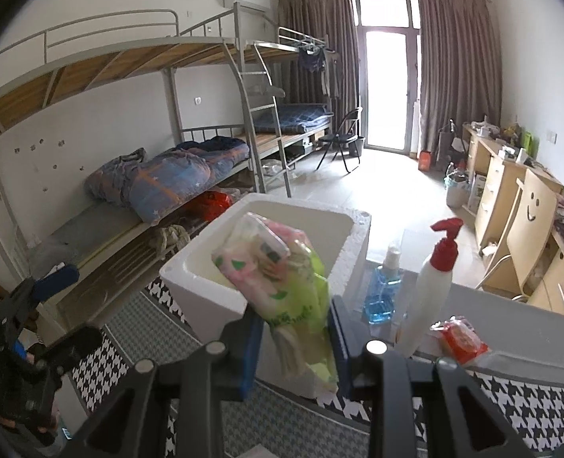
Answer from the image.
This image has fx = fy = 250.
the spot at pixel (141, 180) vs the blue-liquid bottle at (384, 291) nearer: the blue-liquid bottle at (384, 291)
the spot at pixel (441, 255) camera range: 196 millimetres
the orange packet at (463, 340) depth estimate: 235 millimetres
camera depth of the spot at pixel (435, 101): 2433 millimetres
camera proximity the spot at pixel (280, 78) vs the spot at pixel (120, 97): the spot at pixel (120, 97)
